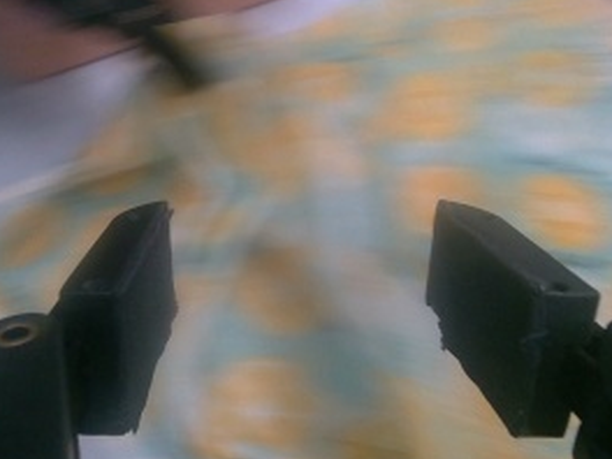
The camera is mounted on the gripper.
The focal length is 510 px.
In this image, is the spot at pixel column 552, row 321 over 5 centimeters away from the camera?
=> yes
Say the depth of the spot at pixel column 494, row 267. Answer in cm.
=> 8.3
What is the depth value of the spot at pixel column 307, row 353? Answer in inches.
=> 8.8
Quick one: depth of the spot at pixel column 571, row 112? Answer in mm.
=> 306
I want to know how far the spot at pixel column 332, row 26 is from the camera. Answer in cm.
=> 34.0
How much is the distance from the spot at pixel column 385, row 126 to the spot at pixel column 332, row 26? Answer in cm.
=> 9.3
